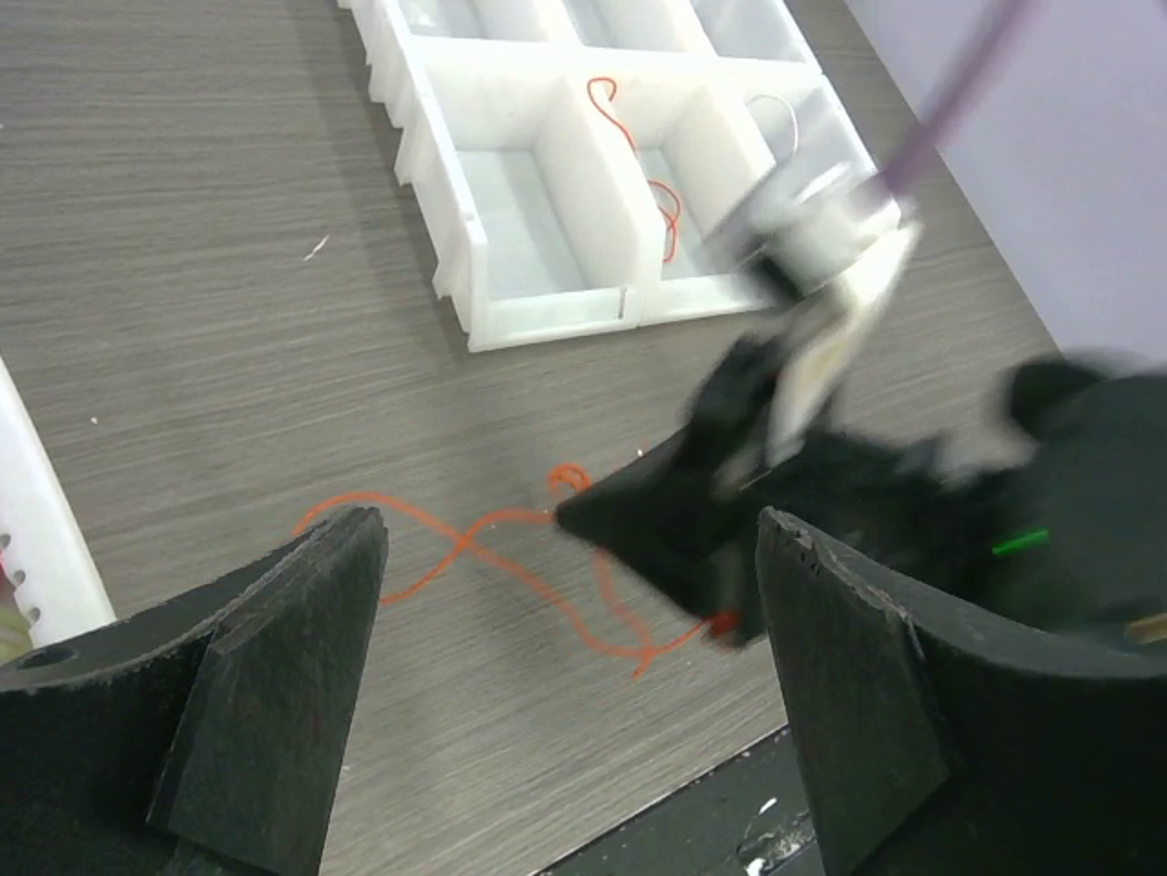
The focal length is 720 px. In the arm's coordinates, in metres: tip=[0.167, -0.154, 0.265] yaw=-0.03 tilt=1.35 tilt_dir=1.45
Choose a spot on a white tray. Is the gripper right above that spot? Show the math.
White tray: pixel (553, 238)
Spot straight below the gripper: (390, 683)
Error right in the image ≈ 0.079 m
Error up in the image ≈ 0.305 m
Image right, in the arm's axes = (cos(yaw), sin(yaw)) = (cos(-0.03), sin(-0.03)) = (1.000, -0.030)
Image up, in the arm's axes = (-sin(yaw), cos(yaw)) = (0.030, 1.000)
Move = error right × image right + error up × image up = 0.079 × (1.000, -0.030) + 0.305 × (0.030, 1.000) = (0.088, 0.303) m
Target = tip + move = (0.167, -0.154) + (0.088, 0.303) = (0.255, 0.149) m
Length of the move = √(0.088² + 0.303²) = 0.316 m
Lined up (within 0.02 m)? 0.316 ≥ 0.02, so no
